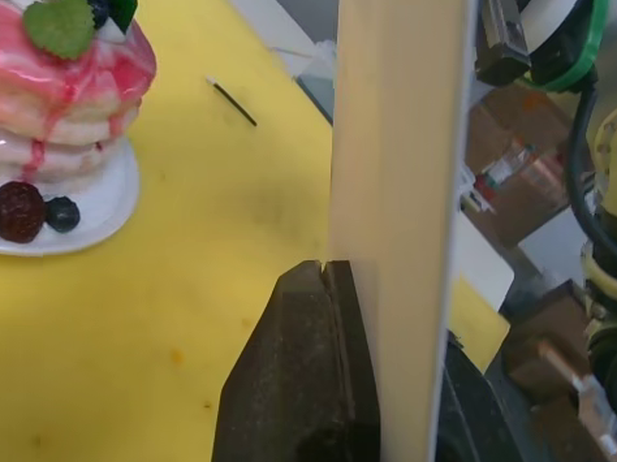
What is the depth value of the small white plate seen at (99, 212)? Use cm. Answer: 20.6 cm
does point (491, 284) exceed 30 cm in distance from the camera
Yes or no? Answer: Yes
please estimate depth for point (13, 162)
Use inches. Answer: 6.7 in
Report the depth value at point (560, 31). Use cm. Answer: 18.1 cm
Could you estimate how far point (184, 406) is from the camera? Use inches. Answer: 7.4 in
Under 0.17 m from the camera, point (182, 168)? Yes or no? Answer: No
